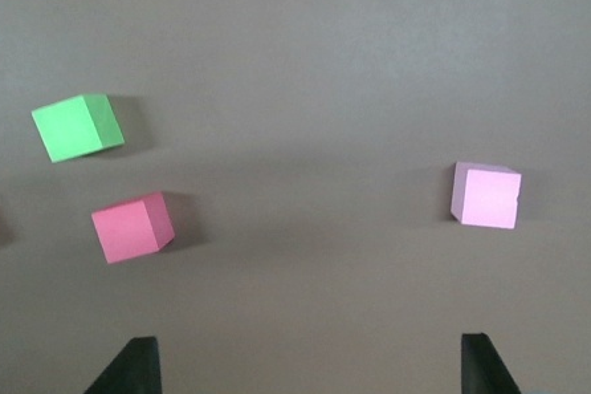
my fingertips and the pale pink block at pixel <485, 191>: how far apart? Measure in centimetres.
42.6 cm.
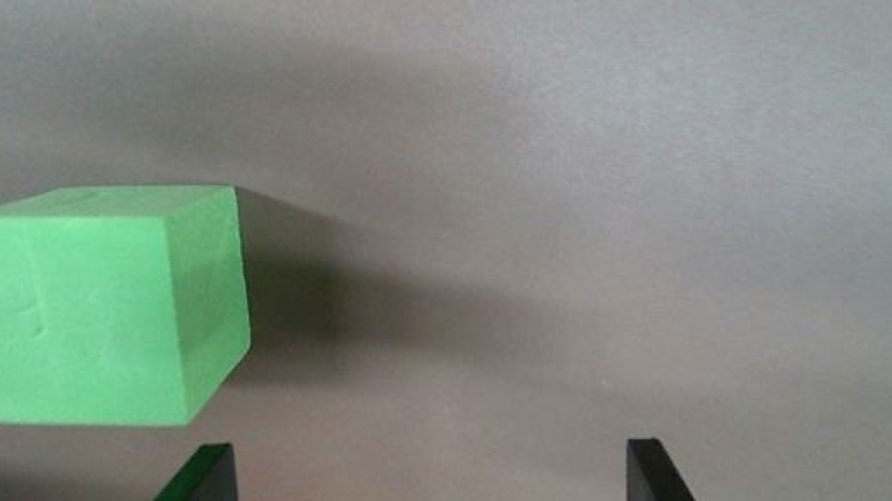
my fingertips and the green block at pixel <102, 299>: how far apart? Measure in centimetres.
9.7 cm.
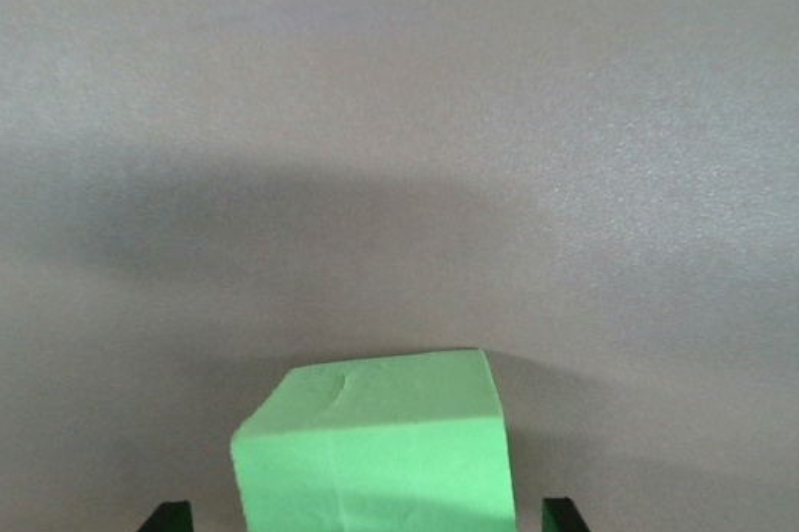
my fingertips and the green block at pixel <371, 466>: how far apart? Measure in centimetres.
4.4 cm.
